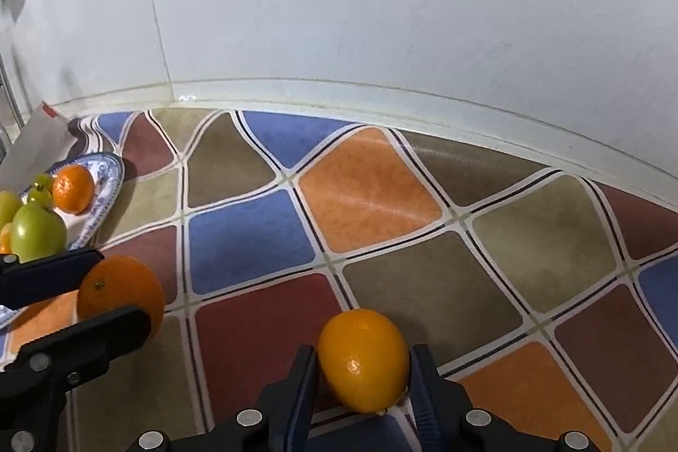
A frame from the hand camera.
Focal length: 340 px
The side of the image the orange at x=362, y=349 must move toward to reach the plate at x=106, y=167 is the left.
Vertical direction in the photo, the orange at x=362, y=349 to the plate at x=106, y=167: up.
versus the orange at x=362, y=349, the plate at x=106, y=167 in camera depth: farther
